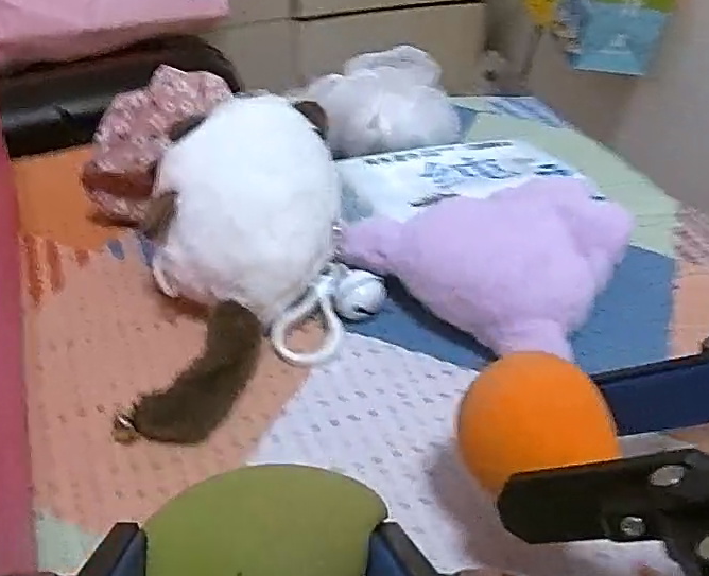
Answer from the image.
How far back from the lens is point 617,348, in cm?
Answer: 29.9
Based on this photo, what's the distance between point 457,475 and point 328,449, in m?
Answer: 0.042
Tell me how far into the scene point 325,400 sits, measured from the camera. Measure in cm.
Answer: 27.0
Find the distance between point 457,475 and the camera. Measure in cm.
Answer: 24.3
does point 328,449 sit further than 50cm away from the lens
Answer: nope
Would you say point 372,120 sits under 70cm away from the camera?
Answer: yep
